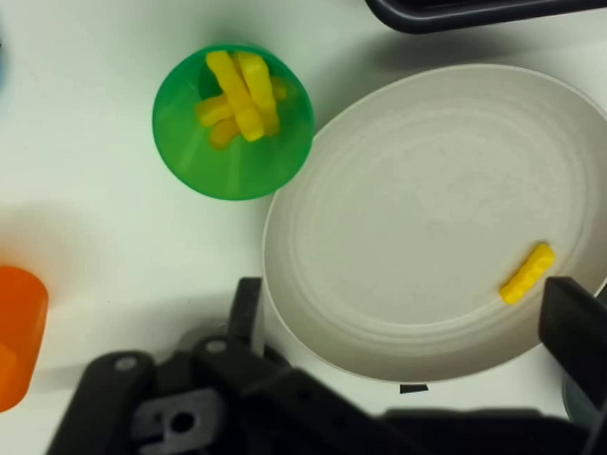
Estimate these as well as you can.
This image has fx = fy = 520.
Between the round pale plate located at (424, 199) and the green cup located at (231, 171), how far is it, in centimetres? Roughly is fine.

14 centimetres

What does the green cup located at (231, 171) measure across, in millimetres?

81 millimetres

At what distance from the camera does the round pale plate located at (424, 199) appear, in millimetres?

359 millimetres

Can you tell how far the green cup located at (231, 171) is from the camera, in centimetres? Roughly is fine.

29 centimetres

